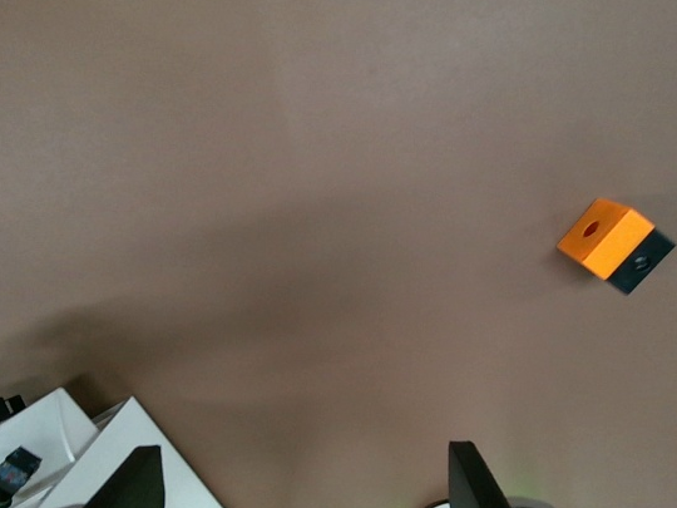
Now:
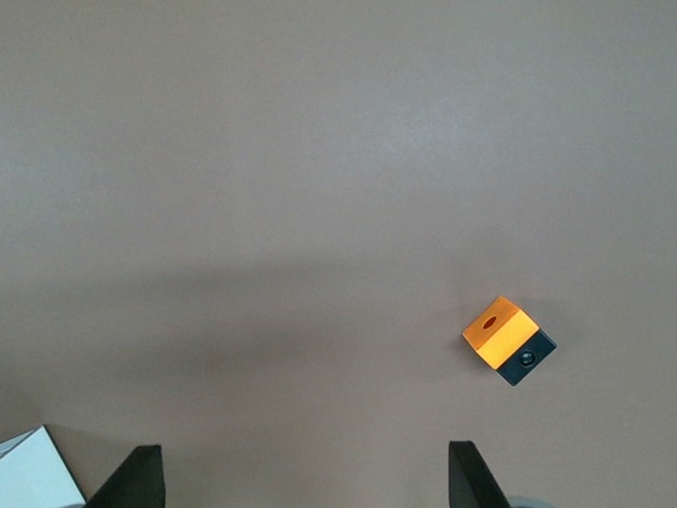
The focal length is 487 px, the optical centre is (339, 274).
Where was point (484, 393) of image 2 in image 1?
[591, 307]
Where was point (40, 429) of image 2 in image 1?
[131, 399]
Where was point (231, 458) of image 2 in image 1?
[323, 405]
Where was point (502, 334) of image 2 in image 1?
[610, 239]
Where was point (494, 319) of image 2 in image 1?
[597, 224]
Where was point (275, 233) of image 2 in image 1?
[339, 164]
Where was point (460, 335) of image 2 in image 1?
[555, 247]
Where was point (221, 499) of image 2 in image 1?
[318, 446]
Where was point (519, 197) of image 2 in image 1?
[614, 80]
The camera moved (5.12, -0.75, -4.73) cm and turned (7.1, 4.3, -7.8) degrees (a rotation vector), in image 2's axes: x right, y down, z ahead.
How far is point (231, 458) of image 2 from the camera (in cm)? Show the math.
Same point in image 1: (323, 405)
Lens distortion: small
Without the rotation = (323, 405) rotated by (-7.1, -4.3, 7.8) degrees = (262, 467)
Shift in x = 262 - 231 = 31 px
Pixels from centre = 262 - 339 = -77 px
Depth = (focal length * move right - pixels from centre * move ahead) / shift = (487 * 5.12 - (-77) * (-4.73)) / 31 = (2493.44 - 364.21) / 31 = 2129.23 / 31 = 68.7 cm
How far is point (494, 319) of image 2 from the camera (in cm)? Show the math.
Same point in image 1: (597, 224)
Lens distortion: small
Without the rotation = (597, 224) rotated by (-7.1, -4.3, 7.8) degrees = (552, 317)
Shift in x = 552 - 494 = 58 px
Pixels from centre = 552 - 339 = 213 px
Depth = (focal length * move right - pixels from centre * move ahead) / shift = (487 * 5.12 - 213 * (-4.73)) / 58 = (2493.44 - (-1007.49)) / 58 = 3500.93 / 58 = 60.4 cm
